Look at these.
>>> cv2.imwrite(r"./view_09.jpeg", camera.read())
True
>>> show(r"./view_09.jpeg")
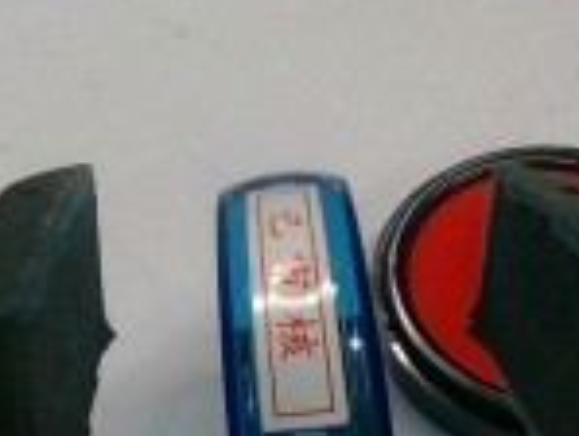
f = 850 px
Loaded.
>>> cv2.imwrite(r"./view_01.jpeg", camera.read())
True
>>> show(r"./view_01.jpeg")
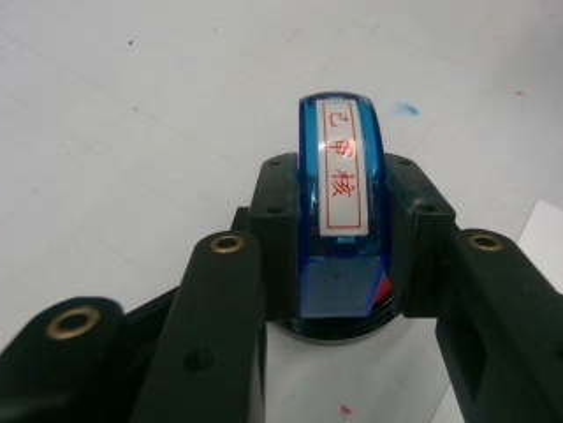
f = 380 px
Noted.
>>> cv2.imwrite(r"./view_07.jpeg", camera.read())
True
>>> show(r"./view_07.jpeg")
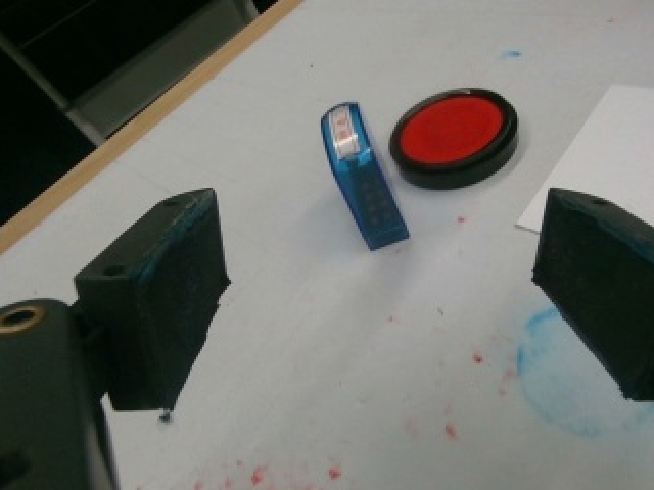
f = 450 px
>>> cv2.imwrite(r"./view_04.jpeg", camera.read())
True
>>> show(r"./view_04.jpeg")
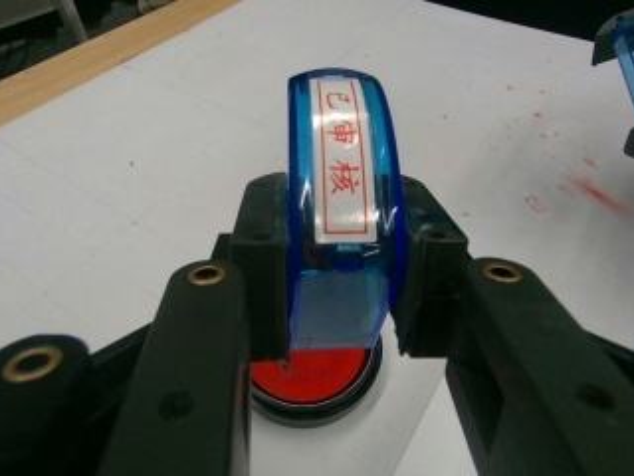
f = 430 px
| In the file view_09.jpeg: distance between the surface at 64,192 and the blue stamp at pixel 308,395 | 0.038m |
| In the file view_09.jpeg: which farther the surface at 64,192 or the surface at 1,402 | The surface at 64,192 |
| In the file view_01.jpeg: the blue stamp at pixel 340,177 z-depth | 0.098m |
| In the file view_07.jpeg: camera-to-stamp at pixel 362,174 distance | 0.188m |
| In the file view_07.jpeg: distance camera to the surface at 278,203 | 0.275m |
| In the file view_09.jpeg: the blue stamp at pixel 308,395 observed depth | 0.098m |
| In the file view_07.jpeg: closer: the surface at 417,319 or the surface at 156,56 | The surface at 417,319 |
